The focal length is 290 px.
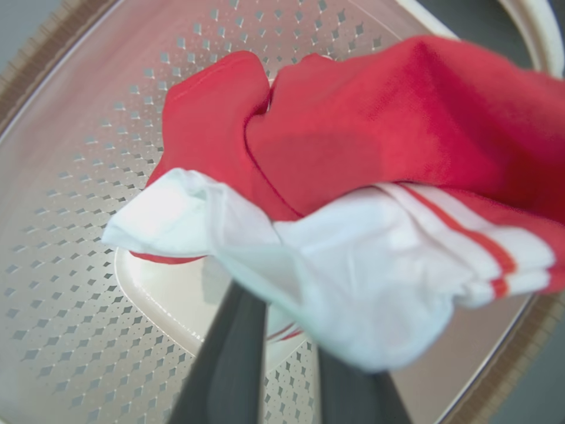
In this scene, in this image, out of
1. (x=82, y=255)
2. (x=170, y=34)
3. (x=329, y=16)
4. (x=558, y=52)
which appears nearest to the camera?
(x=558, y=52)

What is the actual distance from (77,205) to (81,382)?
0.105m

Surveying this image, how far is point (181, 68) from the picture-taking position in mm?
158

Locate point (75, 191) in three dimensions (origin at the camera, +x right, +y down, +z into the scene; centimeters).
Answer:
(-11.5, -1.1, 15.8)

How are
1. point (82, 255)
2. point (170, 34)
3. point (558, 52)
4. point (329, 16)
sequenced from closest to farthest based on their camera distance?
point (558, 52), point (170, 34), point (329, 16), point (82, 255)

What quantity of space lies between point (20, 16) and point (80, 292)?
294 millimetres

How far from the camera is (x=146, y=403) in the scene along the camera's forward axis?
0.621 ft

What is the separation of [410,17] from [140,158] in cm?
17.2

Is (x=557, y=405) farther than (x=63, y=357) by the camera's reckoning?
Yes

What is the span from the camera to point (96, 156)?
15.6 cm

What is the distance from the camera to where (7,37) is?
271 millimetres

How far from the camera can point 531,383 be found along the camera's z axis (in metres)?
0.286

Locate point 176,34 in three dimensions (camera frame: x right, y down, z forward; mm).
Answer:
(-53, -90, 142)

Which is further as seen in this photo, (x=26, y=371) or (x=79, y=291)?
(x=79, y=291)

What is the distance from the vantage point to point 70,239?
0.174m

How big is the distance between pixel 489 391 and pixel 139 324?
23.1 centimetres

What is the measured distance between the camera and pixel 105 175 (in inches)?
6.59

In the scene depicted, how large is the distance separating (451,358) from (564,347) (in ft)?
0.777

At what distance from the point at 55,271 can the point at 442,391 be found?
229mm

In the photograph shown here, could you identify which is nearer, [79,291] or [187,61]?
[187,61]

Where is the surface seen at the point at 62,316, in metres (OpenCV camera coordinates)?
(-0.136, 0.065, 0.177)

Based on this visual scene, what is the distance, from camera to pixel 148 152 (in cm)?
18.2

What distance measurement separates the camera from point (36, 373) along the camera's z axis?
0.504 ft
